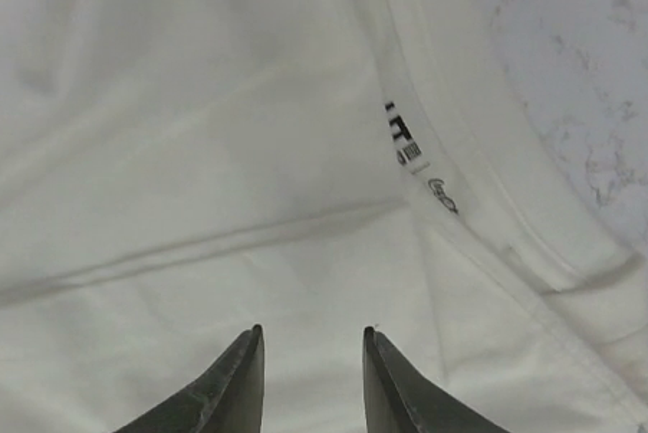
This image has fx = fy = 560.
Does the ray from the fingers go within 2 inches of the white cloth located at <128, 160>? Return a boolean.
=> False
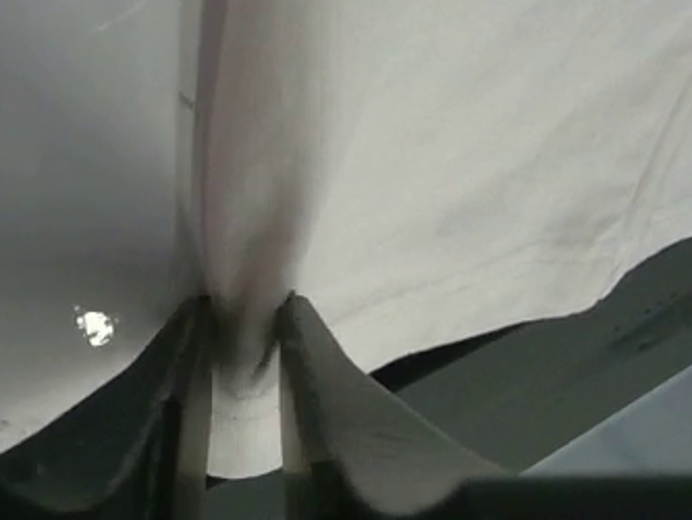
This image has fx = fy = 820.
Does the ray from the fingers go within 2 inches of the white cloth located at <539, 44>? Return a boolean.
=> False
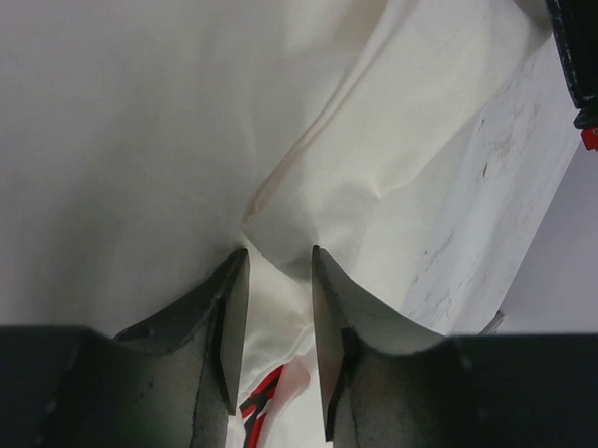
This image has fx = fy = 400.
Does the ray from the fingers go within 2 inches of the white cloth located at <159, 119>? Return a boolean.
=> False
